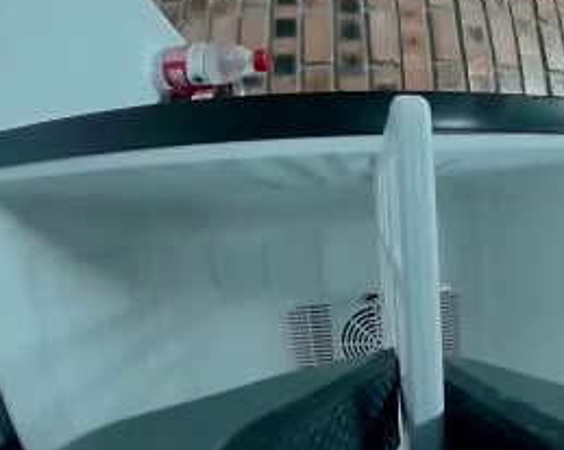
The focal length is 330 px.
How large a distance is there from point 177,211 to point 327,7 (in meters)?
0.455

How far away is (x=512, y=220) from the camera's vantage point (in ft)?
0.778

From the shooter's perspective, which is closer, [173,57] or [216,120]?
[216,120]

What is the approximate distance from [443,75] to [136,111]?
534mm

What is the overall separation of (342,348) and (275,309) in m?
0.084

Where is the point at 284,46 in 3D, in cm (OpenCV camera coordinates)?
(-1.1, -31.4, 55.2)

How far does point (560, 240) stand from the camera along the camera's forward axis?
0.176 m

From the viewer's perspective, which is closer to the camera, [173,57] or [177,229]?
[177,229]

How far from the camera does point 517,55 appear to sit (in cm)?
46.8

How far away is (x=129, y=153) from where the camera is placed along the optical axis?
15.7 centimetres

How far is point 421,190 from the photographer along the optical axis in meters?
0.072

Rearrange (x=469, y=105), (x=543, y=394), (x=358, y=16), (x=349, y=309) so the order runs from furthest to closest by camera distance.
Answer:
(x=358, y=16), (x=349, y=309), (x=469, y=105), (x=543, y=394)

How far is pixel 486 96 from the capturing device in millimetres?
127

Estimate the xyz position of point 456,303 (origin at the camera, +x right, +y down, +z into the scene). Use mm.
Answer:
(187, 92, 325)

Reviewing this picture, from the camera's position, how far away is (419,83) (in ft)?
1.663

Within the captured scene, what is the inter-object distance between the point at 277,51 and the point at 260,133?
0.486m

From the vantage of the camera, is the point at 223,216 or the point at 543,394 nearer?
the point at 543,394

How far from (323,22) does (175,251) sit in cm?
46.0

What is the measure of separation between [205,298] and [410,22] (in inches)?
22.14

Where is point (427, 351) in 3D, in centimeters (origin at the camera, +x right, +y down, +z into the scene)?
(3.5, 3.4, 7.6)

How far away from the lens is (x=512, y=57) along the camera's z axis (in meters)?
0.470

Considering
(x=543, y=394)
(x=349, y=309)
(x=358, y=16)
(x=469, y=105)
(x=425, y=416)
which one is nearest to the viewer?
(x=543, y=394)

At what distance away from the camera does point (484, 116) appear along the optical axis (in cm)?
12.8
